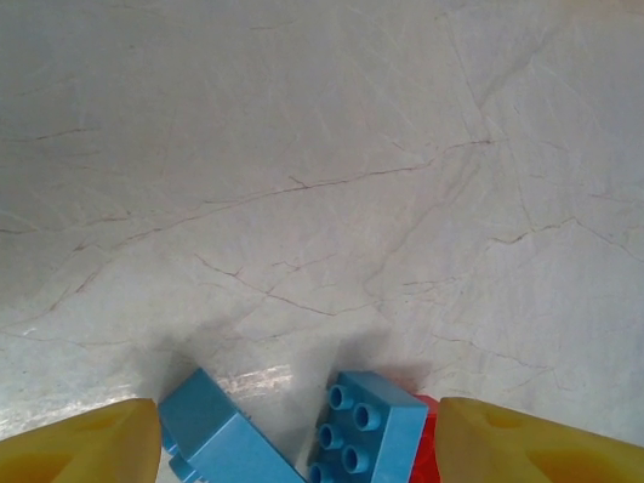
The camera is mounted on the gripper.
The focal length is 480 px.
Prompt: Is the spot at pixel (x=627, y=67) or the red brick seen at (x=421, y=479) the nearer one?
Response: The red brick seen at (x=421, y=479).

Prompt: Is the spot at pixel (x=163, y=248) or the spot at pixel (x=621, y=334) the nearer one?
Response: The spot at pixel (x=163, y=248).

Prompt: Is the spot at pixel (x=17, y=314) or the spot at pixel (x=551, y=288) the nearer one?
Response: The spot at pixel (x=17, y=314).

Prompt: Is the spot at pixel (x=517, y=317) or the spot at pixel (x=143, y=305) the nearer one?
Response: The spot at pixel (x=143, y=305).

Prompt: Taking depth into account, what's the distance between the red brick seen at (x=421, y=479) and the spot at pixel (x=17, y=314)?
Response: Approximately 6.4 in.

